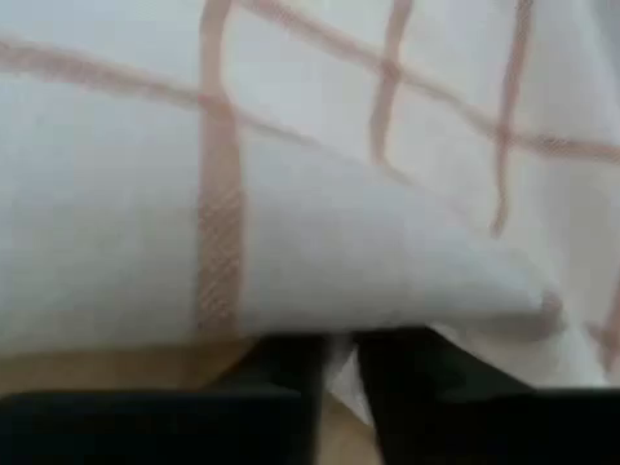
Could you estimate how far the spot at [510, 165] is from the camera?
6 inches.
the spot at [52, 69] further from lens than the spot at [479, 165]
Nope.
Say whether the spot at [530, 43] is located less than 4 inches from the camera that shot this.
Nope.
Give me the direct distance from the spot at [530, 43] to the spot at [133, 22].
6 inches.
is the spot at [65, 34] further away than 5.4 inches from cam
Nope.
What is the depth value of the spot at [260, 237]?
4 inches.
